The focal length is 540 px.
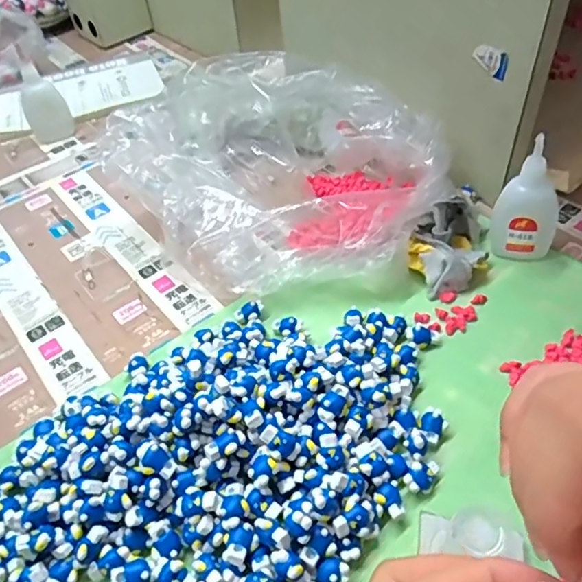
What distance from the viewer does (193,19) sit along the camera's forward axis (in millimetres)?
756

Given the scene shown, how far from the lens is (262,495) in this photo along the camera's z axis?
0.284 m

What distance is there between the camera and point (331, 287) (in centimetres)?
40.6

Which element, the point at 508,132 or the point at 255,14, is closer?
the point at 508,132

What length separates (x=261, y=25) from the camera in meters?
0.604

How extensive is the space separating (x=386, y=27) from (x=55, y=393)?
1.315ft

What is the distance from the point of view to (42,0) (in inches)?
33.74

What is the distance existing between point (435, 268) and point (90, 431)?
253 millimetres

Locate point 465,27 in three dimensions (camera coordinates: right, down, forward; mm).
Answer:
(132, -199, 408)

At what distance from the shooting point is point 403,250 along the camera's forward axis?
1.287ft

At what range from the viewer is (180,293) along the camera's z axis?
1.390ft

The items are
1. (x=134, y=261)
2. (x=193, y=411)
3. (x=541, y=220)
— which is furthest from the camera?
(x=134, y=261)

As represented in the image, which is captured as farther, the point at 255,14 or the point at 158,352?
the point at 255,14

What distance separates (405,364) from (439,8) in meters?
0.280

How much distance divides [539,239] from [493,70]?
129 millimetres

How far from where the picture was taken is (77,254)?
1.528ft

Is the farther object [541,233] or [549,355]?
[541,233]

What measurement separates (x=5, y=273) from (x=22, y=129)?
24.0 cm

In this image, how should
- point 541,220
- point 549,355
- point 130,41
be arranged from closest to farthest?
1. point 549,355
2. point 541,220
3. point 130,41

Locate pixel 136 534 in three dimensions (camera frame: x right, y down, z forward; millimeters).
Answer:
(-81, 129, 285)

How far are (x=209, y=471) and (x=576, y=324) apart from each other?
10.21 inches

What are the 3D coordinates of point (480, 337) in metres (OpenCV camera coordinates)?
(0.131, 0.032, 0.371)

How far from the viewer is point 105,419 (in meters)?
0.313
